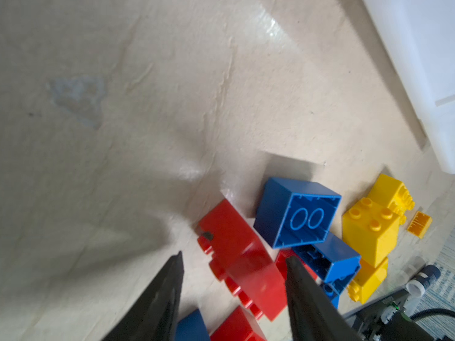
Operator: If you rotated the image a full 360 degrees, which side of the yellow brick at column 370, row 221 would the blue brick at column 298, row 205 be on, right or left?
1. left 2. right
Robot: 1. left
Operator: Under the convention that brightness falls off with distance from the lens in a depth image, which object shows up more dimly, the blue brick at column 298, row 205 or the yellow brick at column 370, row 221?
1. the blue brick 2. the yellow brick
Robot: 2. the yellow brick
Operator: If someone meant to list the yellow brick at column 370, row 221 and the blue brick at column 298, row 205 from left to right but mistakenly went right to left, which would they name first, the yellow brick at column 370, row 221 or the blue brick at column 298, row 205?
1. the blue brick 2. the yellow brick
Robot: 2. the yellow brick
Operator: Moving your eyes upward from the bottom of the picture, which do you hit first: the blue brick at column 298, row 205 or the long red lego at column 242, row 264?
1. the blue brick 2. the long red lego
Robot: 2. the long red lego
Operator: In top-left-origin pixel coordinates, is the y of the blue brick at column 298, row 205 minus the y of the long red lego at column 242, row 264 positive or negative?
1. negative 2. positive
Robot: 1. negative
